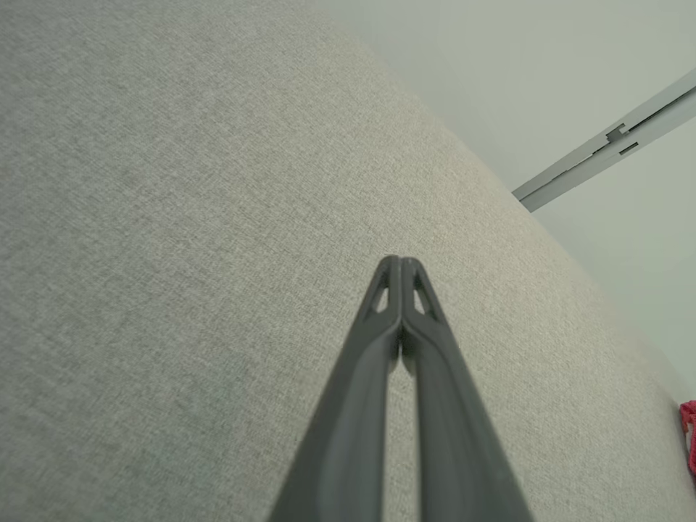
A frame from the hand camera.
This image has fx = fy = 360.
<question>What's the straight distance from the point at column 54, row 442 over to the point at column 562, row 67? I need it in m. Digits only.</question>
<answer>0.739</answer>
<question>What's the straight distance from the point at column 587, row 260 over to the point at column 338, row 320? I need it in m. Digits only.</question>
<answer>0.822</answer>
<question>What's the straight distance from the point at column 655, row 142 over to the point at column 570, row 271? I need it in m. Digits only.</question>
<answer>0.401</answer>
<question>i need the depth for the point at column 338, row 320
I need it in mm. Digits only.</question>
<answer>186</answer>
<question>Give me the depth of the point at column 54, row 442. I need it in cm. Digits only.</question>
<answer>11.8</answer>
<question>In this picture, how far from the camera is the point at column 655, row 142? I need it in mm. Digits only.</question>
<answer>568</answer>
